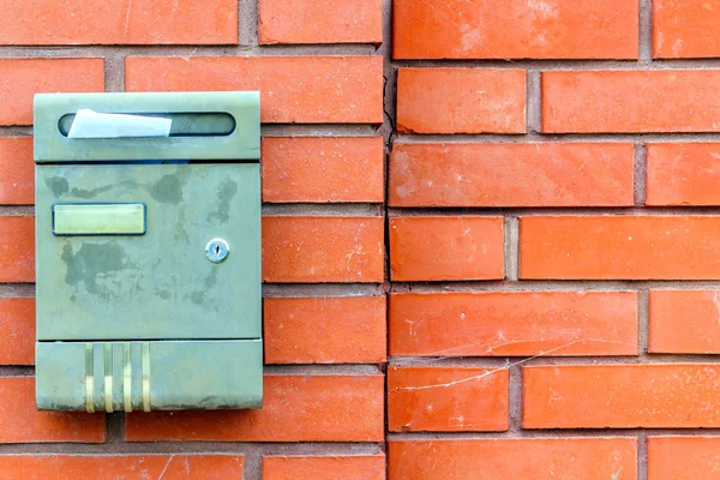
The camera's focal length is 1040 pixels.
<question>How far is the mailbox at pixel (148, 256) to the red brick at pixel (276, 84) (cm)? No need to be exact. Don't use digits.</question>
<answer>twenty-two centimetres</answer>
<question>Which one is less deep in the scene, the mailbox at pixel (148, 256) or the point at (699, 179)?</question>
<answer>the mailbox at pixel (148, 256)</answer>
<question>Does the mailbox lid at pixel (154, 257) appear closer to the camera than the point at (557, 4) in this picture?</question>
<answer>yes</answer>
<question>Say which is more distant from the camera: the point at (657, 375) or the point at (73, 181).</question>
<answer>the point at (657, 375)</answer>
